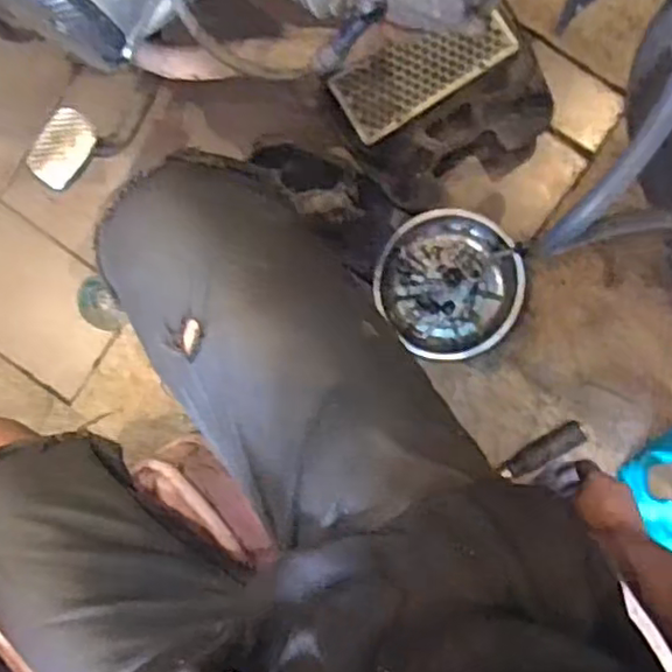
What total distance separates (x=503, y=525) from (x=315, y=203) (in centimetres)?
38.8

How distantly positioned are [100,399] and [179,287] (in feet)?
1.413

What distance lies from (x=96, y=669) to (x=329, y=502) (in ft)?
0.707

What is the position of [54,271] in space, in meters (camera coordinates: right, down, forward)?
(-0.329, -0.068, 0.852)

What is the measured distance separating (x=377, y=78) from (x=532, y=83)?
0.158 metres

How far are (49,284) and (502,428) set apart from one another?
54.5 centimetres

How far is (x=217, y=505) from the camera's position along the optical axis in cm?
67.0

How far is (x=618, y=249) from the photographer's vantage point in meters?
0.777

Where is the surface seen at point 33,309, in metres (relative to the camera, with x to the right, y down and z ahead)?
(-0.354, -0.024, 0.847)

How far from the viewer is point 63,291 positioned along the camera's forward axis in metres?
0.847

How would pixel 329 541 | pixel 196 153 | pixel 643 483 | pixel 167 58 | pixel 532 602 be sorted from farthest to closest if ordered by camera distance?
pixel 643 483 > pixel 167 58 > pixel 196 153 > pixel 329 541 > pixel 532 602

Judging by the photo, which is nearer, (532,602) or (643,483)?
(532,602)

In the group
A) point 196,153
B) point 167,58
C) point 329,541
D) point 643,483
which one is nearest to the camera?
point 329,541

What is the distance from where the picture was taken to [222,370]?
17.70 inches

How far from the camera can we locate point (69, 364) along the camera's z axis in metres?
0.836

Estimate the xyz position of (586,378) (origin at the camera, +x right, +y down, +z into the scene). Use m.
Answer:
(0.270, 0.051, 0.772)

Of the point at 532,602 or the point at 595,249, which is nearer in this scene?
the point at 532,602

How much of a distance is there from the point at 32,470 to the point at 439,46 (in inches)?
22.70

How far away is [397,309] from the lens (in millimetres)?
787

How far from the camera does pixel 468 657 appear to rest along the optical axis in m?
0.323

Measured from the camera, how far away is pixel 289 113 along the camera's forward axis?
0.837 meters

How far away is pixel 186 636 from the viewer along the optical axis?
0.479 metres
